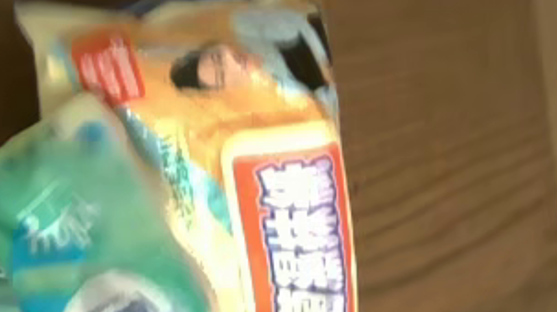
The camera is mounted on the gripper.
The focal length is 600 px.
From the viewpoint of this photo, the snack packets at x=208, y=208 are two hundred three millimetres away.
The estimated depth of point x=136, y=221 from the camera is one hundred fifty-two millimetres.
Point x=56, y=259 appears at a camera distance of one hundred forty-four millimetres.
The picture puts point x=219, y=281 at a depth of two hundred five millimetres.
Comparing point x=122, y=94 and point x=556, y=285, the more distant object is point x=556, y=285.
Judging by eye, point x=407, y=66 is three hundred twenty-four millimetres from the camera.
Relative to the camera, point x=432, y=226 sits at a depth of three hundred twenty-nine millimetres.
